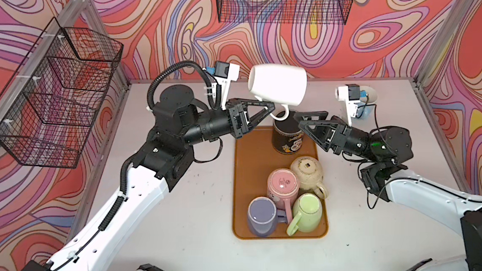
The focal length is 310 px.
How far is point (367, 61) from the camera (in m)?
1.210
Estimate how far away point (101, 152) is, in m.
1.077
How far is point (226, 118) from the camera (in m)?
0.587
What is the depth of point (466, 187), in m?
1.000
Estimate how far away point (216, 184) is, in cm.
95.2
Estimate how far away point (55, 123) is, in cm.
76.1
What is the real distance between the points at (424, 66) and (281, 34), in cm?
58.3
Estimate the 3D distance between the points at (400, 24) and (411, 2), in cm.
8.6
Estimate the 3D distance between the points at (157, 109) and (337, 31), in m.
0.803
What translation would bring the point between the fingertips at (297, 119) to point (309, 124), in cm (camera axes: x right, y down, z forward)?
1.9, 0.9, -4.0
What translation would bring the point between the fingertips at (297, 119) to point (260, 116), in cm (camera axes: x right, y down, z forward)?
-8.1, -0.6, -5.2
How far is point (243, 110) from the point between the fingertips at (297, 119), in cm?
13.7
